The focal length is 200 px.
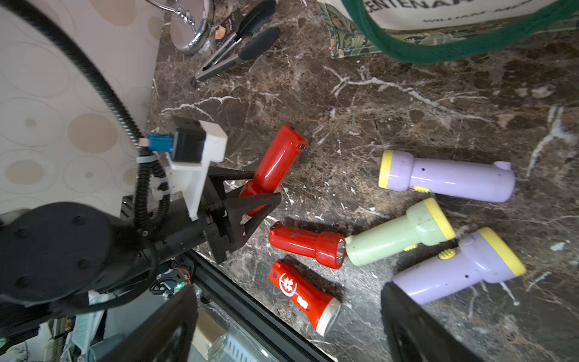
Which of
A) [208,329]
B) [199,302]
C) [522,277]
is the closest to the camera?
[522,277]

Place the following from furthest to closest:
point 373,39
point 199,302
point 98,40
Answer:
point 98,40 > point 199,302 > point 373,39

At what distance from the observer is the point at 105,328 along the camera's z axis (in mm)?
703

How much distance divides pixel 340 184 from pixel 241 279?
26.9 centimetres

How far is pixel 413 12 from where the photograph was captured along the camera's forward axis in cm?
15.5

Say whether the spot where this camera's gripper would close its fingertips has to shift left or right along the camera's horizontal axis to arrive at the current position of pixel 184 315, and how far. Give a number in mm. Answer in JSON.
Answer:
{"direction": "left", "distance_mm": 44}

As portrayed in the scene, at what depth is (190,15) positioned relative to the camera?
0.486m

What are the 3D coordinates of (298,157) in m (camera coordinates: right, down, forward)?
(0.019, -0.035, 0.349)

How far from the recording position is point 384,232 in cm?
25.2

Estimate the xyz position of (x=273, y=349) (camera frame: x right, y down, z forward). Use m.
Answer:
(-0.027, 0.283, 0.362)

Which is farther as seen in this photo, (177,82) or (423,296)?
(177,82)

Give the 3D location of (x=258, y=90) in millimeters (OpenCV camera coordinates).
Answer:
(-59, -163, 400)

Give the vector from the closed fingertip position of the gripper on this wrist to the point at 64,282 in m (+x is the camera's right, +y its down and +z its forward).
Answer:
(-0.140, 0.009, 0.030)

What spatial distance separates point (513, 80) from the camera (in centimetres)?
22.1

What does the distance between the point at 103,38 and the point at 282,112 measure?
0.560 m

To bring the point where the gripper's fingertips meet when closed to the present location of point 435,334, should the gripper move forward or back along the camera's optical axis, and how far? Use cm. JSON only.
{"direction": "back", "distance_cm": 3.1}

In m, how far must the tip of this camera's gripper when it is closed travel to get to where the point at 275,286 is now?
0.302

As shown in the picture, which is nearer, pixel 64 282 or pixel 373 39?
pixel 64 282

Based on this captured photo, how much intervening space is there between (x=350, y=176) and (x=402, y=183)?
0.079 metres

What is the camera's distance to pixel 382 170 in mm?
243

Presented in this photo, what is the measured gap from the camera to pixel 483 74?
0.234 m

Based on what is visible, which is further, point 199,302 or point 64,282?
point 199,302

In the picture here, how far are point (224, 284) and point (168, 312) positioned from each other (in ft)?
1.331

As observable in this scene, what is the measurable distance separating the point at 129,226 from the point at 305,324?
0.296 m

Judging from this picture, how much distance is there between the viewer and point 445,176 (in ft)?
0.720

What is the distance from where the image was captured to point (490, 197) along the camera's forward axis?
206 millimetres
